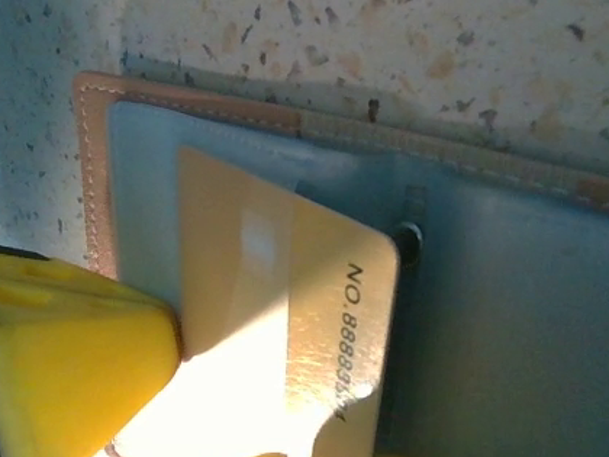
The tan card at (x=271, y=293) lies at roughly 9.3 cm from the camera.
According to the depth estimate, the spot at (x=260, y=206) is 9.0 cm from the camera.
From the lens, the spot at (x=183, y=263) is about 11.2 cm away.
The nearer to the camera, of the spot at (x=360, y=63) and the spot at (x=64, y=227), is the spot at (x=360, y=63).
